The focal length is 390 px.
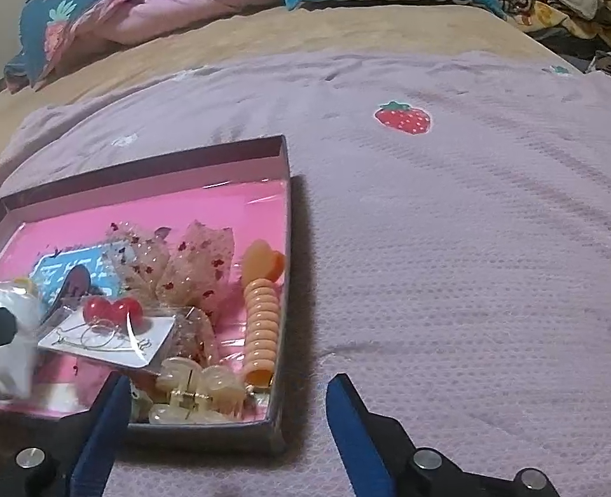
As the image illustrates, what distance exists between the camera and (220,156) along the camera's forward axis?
30.8cm

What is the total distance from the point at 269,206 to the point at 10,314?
194mm

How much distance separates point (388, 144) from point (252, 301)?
0.205m

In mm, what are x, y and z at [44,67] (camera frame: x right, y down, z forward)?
(-828, -642, 993)

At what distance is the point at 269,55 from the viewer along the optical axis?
0.585m

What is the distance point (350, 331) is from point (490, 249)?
0.108 m

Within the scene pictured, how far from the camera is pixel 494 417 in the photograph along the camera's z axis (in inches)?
6.08

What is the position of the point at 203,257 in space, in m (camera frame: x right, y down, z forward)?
(-0.054, 0.004, 0.201)

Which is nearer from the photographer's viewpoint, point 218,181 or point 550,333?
point 550,333

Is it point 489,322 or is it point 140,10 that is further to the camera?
point 140,10

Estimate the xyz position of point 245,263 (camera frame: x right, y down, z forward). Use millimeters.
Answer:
(-33, 8, 212)

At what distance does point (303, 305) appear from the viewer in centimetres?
21.9

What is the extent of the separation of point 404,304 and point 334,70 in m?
0.389

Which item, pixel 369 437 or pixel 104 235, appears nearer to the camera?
pixel 369 437

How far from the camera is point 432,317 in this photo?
0.200m

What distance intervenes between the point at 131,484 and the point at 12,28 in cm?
283.6

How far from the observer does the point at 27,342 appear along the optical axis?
6.93 inches

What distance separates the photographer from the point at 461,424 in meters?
0.156

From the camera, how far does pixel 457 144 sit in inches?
12.72

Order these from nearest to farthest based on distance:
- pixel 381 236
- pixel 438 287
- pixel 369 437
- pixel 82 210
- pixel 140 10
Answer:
1. pixel 369 437
2. pixel 438 287
3. pixel 381 236
4. pixel 82 210
5. pixel 140 10

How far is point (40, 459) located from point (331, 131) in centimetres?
35.0

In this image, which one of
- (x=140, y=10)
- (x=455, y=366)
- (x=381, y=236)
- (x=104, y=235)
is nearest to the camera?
(x=455, y=366)

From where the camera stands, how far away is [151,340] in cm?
17.2
